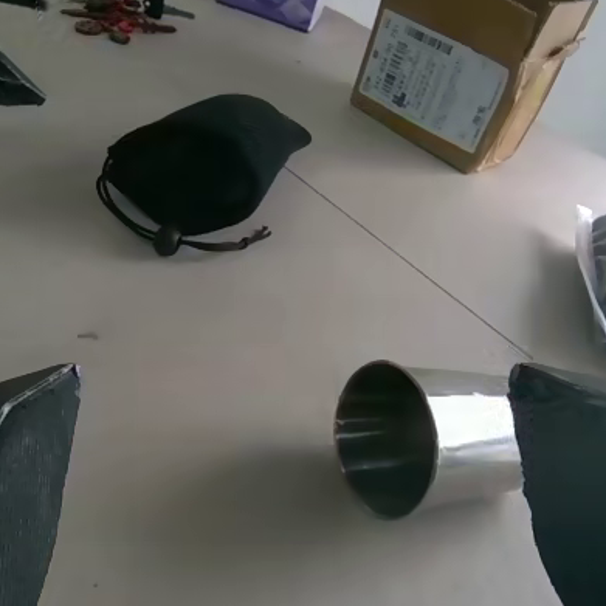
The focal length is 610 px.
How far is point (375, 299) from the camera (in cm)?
33.9
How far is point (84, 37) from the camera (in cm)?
51.7
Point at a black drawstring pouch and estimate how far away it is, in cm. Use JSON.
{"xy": [199, 169], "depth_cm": 33.2}
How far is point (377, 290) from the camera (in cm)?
34.6
